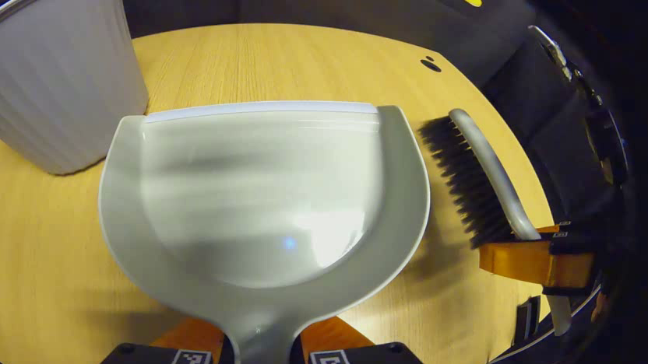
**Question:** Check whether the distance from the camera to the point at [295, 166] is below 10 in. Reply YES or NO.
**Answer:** YES.

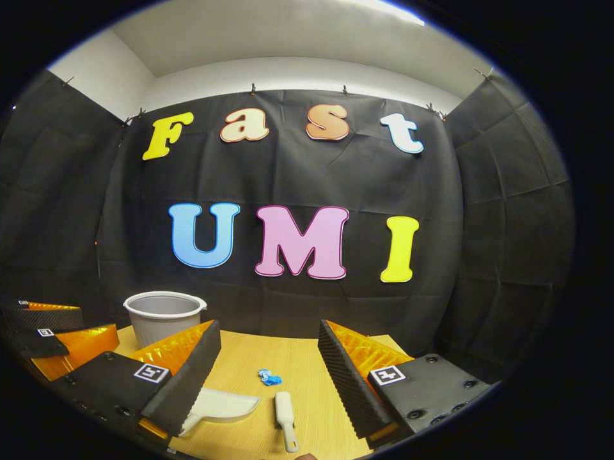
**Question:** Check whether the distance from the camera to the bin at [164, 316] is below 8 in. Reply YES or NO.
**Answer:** NO.

